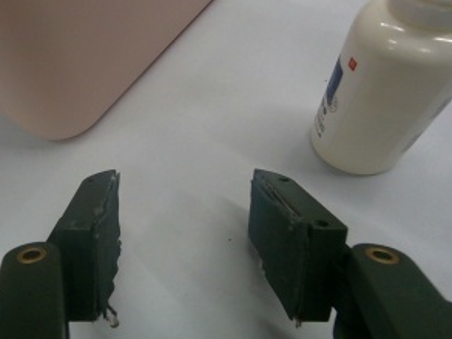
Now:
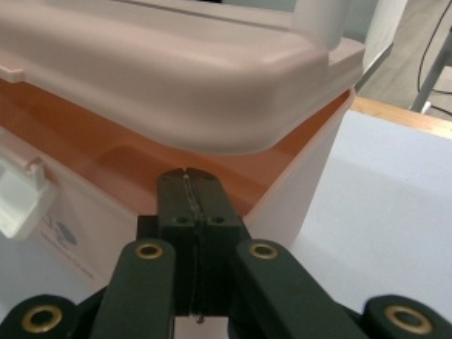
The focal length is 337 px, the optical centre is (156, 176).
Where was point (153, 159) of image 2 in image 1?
out of view
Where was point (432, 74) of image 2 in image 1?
out of view
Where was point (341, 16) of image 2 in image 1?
out of view
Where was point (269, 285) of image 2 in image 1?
on the gripper
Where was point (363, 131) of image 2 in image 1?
out of view
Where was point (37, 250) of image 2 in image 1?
out of view
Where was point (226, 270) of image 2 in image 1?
on the gripper
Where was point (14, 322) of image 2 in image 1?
on the gripper
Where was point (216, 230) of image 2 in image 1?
on the gripper
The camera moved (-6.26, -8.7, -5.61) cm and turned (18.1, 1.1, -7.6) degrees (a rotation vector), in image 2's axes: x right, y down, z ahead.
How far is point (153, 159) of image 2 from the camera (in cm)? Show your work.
Match in image 1: out of view, so can't triangulate
Depth ≈ 33.8 cm
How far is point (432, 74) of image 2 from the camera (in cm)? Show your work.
Match in image 1: out of view, so can't triangulate
Depth ≈ 135.7 cm
